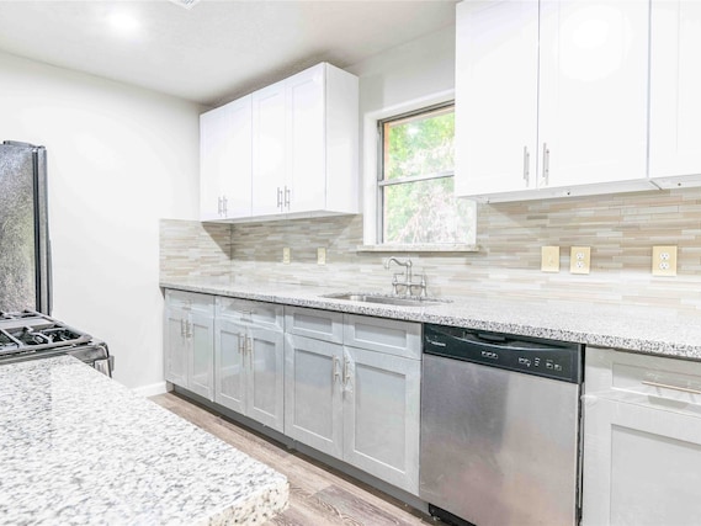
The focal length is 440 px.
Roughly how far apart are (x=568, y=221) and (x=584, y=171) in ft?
1.28

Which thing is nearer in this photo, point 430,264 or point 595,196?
point 595,196

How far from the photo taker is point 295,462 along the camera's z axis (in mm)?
2463

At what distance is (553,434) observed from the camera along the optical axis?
1.54 meters

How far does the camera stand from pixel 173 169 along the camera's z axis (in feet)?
12.0

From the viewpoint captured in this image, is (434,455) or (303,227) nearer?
(434,455)

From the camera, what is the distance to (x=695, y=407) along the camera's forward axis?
51.3 inches

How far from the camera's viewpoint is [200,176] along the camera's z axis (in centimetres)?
379

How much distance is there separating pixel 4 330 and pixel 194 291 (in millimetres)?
1845

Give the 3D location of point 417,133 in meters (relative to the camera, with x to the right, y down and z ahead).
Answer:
(0.42, -0.82, 2.84)

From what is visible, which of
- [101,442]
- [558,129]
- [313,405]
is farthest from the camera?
[313,405]

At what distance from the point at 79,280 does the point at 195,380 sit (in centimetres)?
108

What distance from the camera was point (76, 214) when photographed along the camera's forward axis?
3102 millimetres

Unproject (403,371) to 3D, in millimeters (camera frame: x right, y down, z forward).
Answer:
(232, 476, 1958)

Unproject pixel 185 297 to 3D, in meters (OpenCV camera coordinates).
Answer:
(-1.25, 0.26, 3.34)

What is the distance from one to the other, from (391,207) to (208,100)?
1.95 meters

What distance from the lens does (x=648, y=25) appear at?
162cm

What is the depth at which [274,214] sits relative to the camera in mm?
3112

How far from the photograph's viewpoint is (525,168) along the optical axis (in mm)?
1924

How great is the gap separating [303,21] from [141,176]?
1.83m

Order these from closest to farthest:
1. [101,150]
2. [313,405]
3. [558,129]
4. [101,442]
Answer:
[101,442] → [558,129] → [313,405] → [101,150]

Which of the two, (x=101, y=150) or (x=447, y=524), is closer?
(x=447, y=524)

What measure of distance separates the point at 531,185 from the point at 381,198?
4.01 feet
